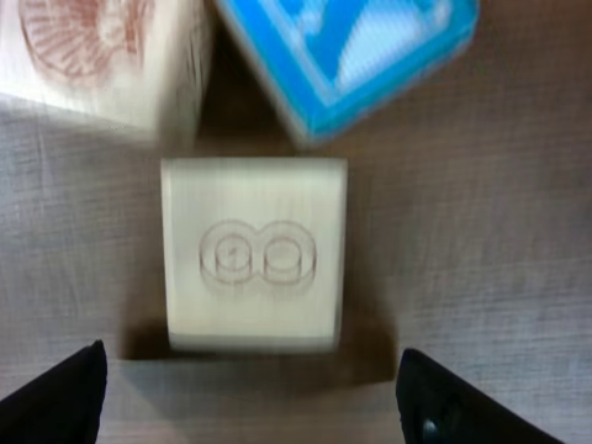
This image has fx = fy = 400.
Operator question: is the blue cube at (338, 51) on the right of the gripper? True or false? True.
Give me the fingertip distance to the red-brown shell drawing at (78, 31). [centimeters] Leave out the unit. 7.7
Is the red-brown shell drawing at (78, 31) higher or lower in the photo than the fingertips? Higher.
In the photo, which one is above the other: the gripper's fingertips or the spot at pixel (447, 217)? The spot at pixel (447, 217).
